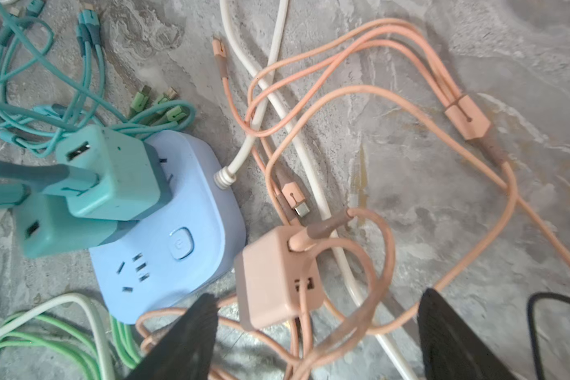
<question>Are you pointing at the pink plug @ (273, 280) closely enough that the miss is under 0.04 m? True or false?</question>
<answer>True.</answer>
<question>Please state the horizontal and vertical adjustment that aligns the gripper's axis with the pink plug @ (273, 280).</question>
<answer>You'd move 0.017 m to the left and 0.022 m down.</answer>
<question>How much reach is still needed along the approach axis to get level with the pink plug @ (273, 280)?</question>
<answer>0.029 m ahead.</answer>
